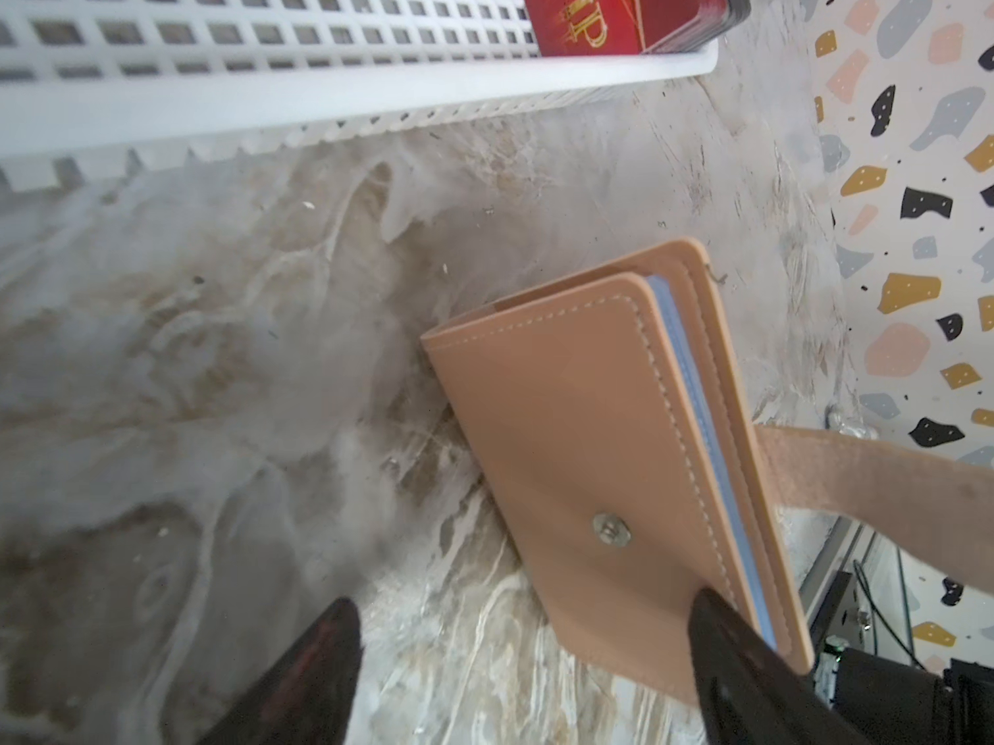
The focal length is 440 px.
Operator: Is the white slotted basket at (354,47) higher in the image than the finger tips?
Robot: Yes.
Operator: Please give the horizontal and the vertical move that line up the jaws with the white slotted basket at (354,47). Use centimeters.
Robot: Before approaching the white slotted basket at (354,47), the arm must first move 4.4 cm to the left and 10.5 cm up.
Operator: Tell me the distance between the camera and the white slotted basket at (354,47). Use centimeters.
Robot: From where the picture was taken, the white slotted basket at (354,47) is about 11.5 cm away.
